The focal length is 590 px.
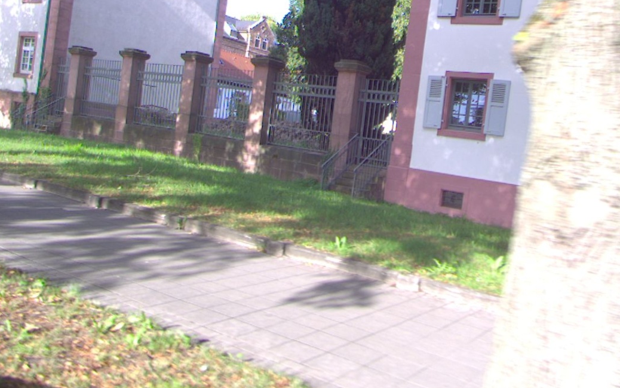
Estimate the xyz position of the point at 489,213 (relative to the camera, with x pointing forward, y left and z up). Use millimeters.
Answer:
(14590, -4540, -483)

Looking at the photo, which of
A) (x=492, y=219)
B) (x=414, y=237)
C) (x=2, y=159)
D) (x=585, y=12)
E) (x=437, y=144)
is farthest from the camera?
(x=437, y=144)

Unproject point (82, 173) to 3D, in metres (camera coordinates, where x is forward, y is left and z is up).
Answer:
(12.00, 4.41, 0.42)

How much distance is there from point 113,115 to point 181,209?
22.2 meters

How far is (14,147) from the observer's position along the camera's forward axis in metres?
14.8

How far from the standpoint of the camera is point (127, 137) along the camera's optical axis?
2323cm

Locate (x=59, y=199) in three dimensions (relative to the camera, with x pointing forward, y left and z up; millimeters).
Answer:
(9494, 3814, -64)

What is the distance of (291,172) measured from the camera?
18414 millimetres

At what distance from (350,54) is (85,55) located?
13.2 metres

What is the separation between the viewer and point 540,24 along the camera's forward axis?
1.96m

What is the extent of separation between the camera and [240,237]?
7536 millimetres

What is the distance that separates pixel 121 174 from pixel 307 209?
4418 mm

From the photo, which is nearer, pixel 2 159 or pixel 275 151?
pixel 2 159

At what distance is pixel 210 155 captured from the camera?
20.6 m

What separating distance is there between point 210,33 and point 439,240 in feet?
88.8

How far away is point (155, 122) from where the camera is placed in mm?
25691

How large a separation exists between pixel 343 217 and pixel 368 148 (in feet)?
32.3

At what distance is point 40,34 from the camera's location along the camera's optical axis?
89.1ft

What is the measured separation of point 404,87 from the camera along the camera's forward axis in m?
16.1

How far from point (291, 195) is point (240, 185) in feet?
4.24

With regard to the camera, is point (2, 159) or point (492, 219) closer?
point (2, 159)

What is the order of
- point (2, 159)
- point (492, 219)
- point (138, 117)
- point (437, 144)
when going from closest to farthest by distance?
1. point (2, 159)
2. point (492, 219)
3. point (437, 144)
4. point (138, 117)

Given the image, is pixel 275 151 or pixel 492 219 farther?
pixel 275 151
